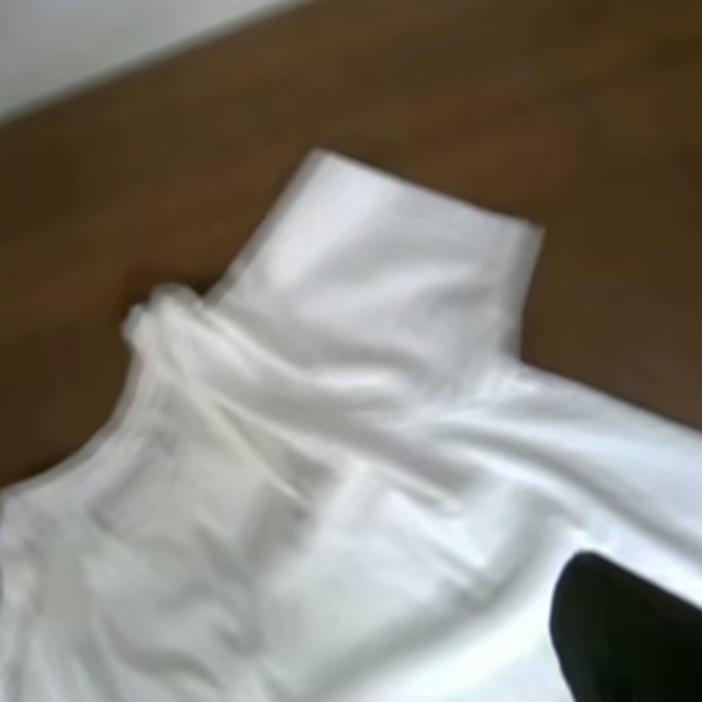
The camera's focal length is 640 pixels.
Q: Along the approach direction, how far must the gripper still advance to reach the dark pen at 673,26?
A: No dark pen in this image.
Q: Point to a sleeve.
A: 392,273
